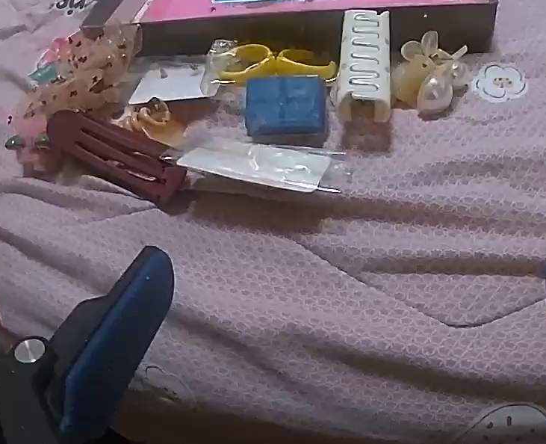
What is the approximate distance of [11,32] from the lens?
427 millimetres

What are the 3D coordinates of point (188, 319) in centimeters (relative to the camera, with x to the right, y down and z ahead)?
(-3.9, 4.5, 20.3)

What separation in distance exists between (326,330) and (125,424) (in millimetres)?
138

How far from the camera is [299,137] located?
25.0 cm

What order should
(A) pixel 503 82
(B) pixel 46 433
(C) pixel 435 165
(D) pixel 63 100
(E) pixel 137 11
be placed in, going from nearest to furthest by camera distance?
(B) pixel 46 433
(C) pixel 435 165
(A) pixel 503 82
(D) pixel 63 100
(E) pixel 137 11

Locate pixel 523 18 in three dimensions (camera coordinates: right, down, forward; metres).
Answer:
(0.174, -0.138, 0.261)

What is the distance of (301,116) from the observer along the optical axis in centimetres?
23.4

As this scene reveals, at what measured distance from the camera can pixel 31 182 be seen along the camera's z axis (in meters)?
0.27

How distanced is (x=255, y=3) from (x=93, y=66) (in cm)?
14.3

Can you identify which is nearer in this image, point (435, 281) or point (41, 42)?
point (435, 281)

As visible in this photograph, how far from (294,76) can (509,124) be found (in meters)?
0.12

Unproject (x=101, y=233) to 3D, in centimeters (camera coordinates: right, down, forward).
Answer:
(-9.7, 1.0, 24.7)

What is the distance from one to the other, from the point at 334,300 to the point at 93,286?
0.12 m

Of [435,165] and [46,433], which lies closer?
[46,433]

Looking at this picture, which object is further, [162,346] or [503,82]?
[503,82]

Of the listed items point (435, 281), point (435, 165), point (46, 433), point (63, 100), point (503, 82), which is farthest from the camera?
point (63, 100)

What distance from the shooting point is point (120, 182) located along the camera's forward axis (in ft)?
0.85

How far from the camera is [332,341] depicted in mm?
182

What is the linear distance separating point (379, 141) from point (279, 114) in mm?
55

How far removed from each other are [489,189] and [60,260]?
0.731 ft

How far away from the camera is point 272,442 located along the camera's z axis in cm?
19.9

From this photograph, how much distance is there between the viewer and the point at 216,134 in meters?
0.27

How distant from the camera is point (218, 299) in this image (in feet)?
0.68
